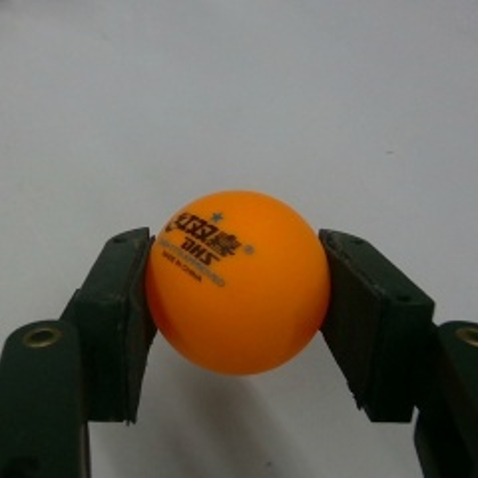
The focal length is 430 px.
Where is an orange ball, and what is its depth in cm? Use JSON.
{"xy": [238, 283], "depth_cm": 6.5}
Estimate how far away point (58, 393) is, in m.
0.051
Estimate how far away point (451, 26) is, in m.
0.234
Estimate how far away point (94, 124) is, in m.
0.185
